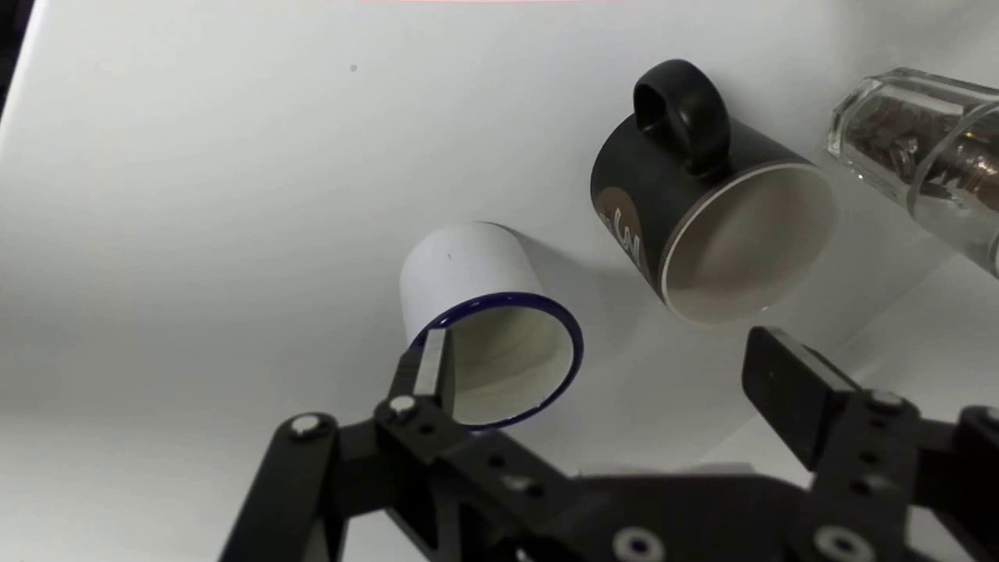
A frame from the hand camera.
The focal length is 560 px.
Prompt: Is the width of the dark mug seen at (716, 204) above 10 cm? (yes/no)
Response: No.

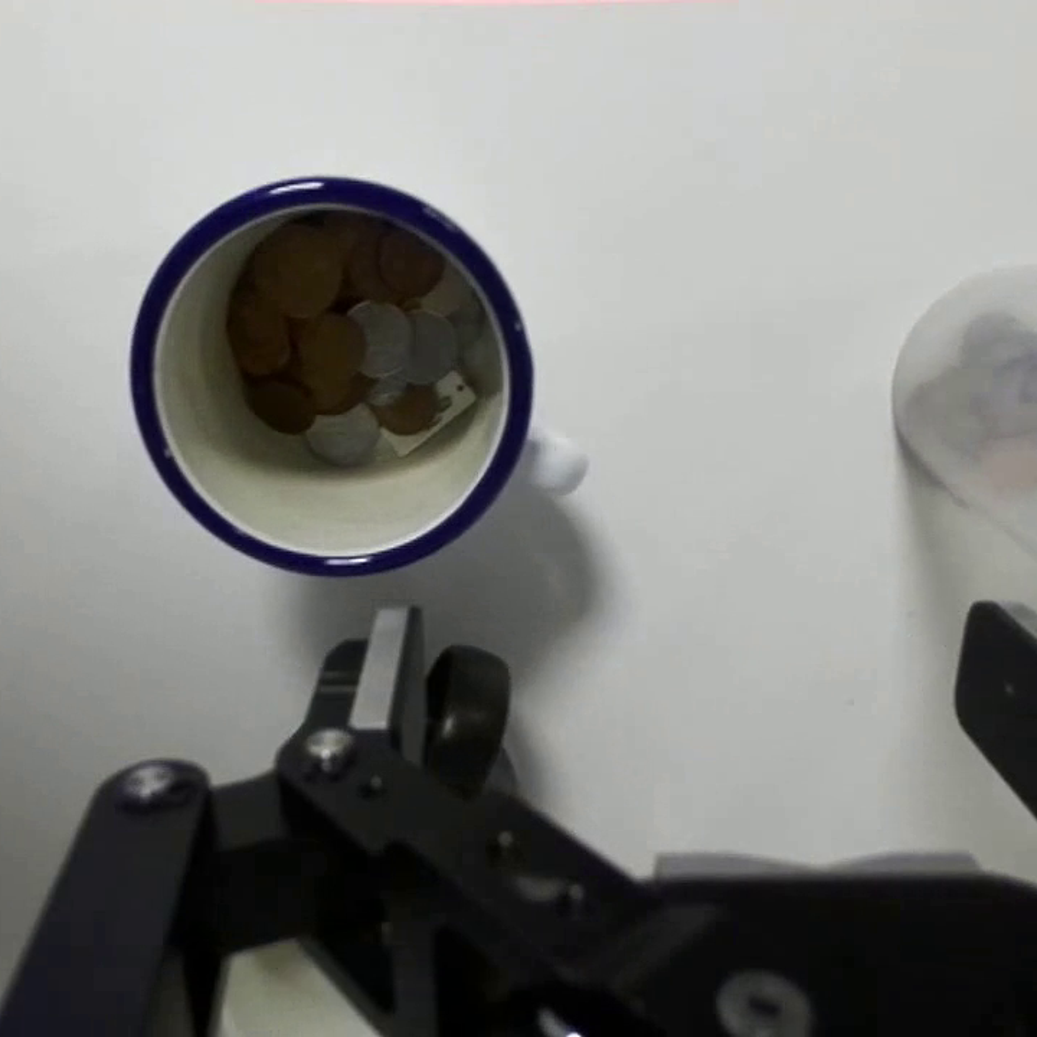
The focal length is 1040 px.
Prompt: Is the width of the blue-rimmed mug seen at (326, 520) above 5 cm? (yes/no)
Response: Yes.

